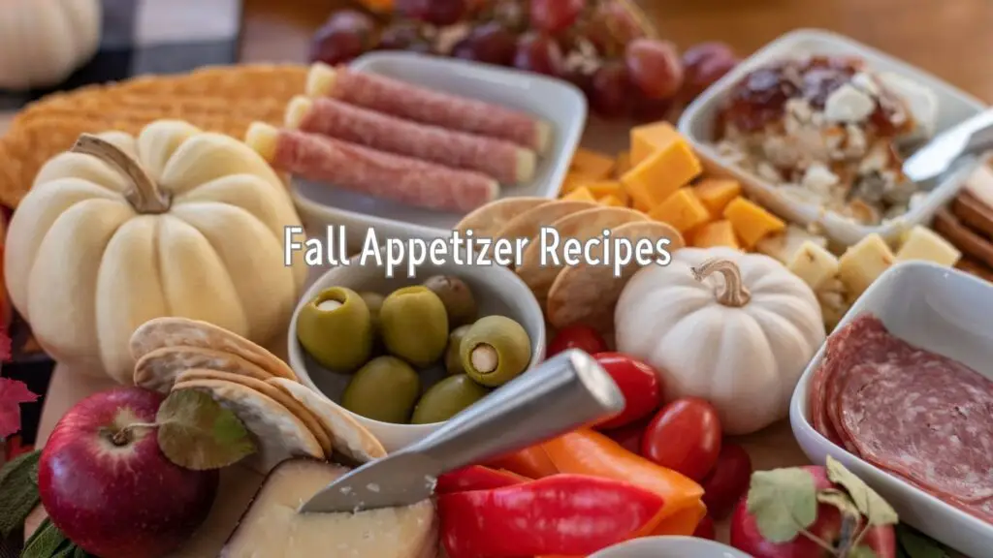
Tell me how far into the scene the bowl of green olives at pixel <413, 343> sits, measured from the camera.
556 mm
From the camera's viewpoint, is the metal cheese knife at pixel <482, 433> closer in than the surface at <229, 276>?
yes
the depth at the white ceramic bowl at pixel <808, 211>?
634 mm
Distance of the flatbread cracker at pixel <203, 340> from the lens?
511 mm
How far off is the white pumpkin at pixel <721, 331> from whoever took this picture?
553 mm
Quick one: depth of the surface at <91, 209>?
551 mm
